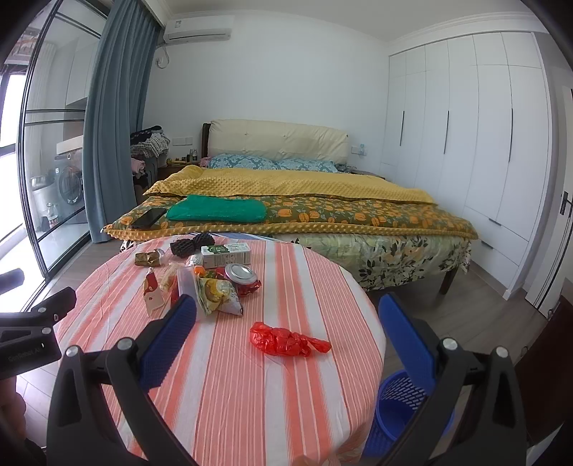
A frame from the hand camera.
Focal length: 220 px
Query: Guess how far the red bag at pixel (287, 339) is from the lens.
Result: ~0.305 meters
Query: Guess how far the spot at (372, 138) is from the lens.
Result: ~2.692 meters
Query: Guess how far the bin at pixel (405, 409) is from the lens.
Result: ~0.487 meters
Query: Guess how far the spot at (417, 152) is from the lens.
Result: ~2.127 meters
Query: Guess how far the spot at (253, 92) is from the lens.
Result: ~2.211 meters
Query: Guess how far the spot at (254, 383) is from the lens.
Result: ~0.257 meters
